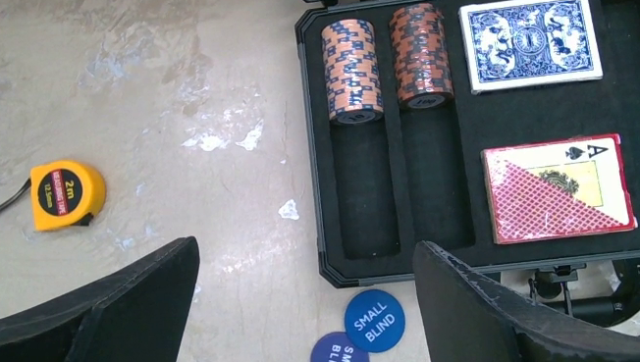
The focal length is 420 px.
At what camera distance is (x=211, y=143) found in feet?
1.215

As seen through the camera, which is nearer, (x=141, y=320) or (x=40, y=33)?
(x=141, y=320)

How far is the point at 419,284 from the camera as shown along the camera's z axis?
0.138m

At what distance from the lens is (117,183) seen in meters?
0.374

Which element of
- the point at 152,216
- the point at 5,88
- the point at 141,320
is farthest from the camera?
the point at 5,88

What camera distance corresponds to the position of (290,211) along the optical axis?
358 millimetres

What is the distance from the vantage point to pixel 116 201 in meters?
0.372

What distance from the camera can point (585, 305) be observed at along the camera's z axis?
30.7 cm

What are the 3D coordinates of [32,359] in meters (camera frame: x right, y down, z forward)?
(-0.044, 0.027, 0.064)

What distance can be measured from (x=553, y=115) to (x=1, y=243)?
0.469 metres

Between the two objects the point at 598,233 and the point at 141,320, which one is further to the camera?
the point at 598,233

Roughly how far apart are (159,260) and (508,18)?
292mm

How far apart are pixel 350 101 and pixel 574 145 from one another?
0.155m

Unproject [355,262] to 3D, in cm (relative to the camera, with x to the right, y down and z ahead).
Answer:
(2.5, 5.7, 29.8)

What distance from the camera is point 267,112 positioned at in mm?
369

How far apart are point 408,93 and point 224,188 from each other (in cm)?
17.5

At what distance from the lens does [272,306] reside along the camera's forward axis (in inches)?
13.80

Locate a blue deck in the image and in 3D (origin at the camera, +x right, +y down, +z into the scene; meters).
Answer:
(530, 40), at (0.150, -0.100, 0.295)

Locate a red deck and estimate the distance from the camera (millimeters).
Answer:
(556, 190), 280 millimeters

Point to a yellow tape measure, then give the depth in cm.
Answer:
[67, 196], 35.5 cm
